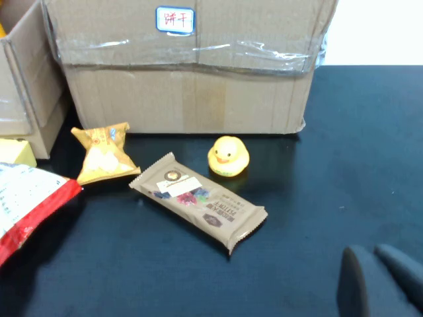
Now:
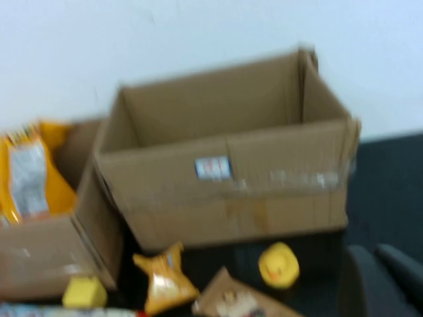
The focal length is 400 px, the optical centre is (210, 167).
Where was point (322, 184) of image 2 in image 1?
[289, 64]
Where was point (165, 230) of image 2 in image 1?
[112, 104]
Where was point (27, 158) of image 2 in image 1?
out of view
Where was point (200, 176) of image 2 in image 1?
[160, 31]
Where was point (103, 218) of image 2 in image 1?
[42, 72]
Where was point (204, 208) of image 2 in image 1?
[159, 79]
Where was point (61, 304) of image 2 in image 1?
out of view
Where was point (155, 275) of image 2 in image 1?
[94, 146]
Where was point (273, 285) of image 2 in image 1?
[220, 171]
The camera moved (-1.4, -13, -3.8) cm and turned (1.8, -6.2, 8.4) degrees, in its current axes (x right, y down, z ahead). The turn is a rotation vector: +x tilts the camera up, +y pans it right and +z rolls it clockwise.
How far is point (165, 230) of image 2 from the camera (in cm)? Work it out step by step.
In image 1: (112, 104)
Lens distortion: small
Corrected for the turn = (112, 104) rotated by (-1.8, 6.2, -8.4) degrees = (150, 129)
Disparity in y = 129 − 230 = -101 px
Pixels from centre = 129 − 167 = -38 px
Depth = (focal length × move down − pixels from centre × move ahead) ÷ disparity = (400 × (-13) − (-38) × (-3.8)) ÷ (-101) = (-5200 − 144.4) ÷ (-101) = -5344.4 ÷ (-101) = 52.9 cm
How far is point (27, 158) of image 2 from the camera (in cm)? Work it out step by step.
In image 1: out of view, so can't triangulate
Estimated depth ≈ 51.0 cm
